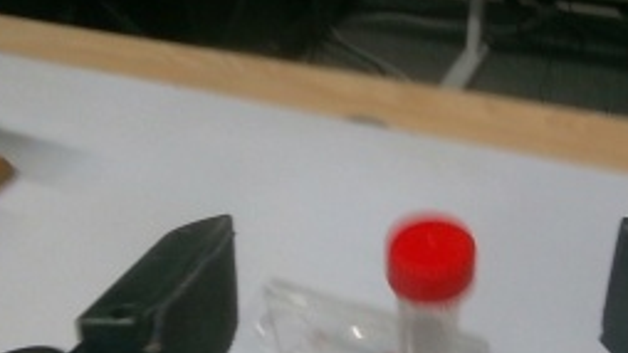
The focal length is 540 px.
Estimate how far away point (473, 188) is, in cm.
33.1
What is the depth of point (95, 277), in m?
0.289
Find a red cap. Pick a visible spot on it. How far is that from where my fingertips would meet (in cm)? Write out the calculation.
Where the fingertips would meet: at (410, 252), depth: about 11.2 cm
Red cap: at (431, 240), depth: about 12.3 cm
Forward = object depth - fingertip depth = 12.3 - 11.2 = 1.1 cm
Right of the fingertips: about 0.6 cm
Down from the fingertips: about -0.2 cm
Distance = sqrt(forward^2 + right^2 + down^2) = sqrt(1.1^2 + 0.6^2 + (-0.2)^2) = 1.3 cm
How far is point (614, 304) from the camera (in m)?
0.094
